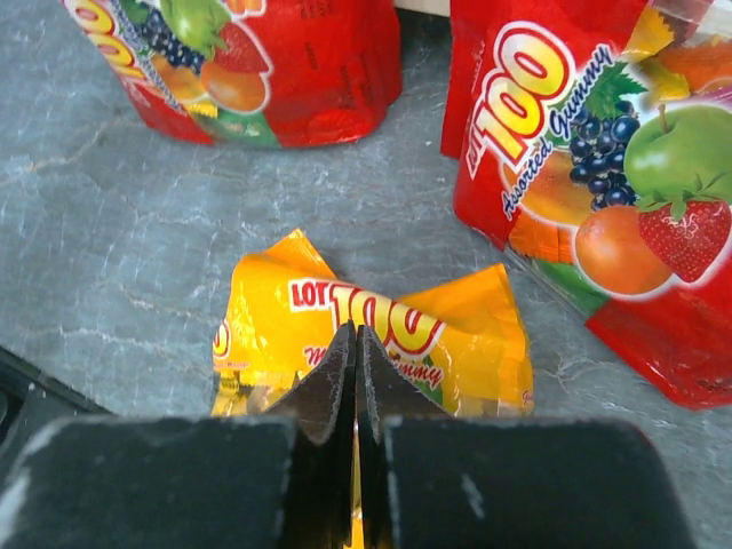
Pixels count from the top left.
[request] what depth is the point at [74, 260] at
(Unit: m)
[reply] 0.302 metres
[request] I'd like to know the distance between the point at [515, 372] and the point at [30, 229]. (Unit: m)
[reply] 0.345 metres
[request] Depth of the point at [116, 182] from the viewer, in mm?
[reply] 314 millimetres
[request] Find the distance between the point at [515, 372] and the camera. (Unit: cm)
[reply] 15.4 centimetres
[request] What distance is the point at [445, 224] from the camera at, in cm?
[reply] 24.7 centimetres
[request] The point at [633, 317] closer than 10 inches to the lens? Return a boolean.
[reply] true
